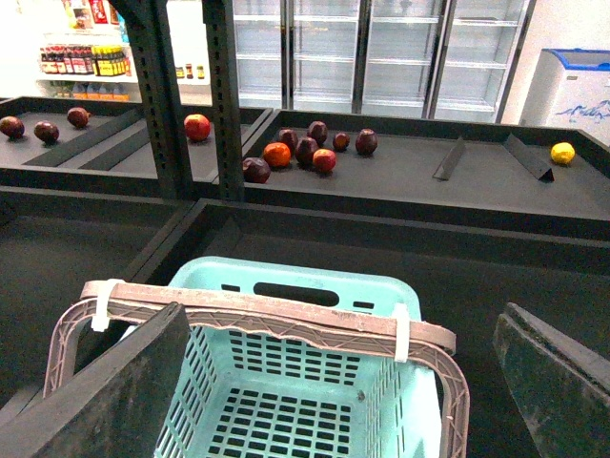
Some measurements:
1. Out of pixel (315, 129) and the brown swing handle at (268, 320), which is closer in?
The brown swing handle at (268, 320).
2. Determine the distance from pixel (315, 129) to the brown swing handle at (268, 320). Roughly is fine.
Around 1.24 m.
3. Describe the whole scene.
A pale green plastic basket with a brownish-pink handle sits on a dark surface, with a gripper jaw on either side of it. Behind it is a dark, mostly empty display with a few round red, orange and yellow items. Further back there are glass-fronted cabinets with empty shelves, and rows of small bottles or jars at the left.
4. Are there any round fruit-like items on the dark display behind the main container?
Yes, several round fruit-like items are scattered on the dark display.
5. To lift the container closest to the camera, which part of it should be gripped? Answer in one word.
Handle
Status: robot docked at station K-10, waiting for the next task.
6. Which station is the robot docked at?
The robot is docked at station K-10.
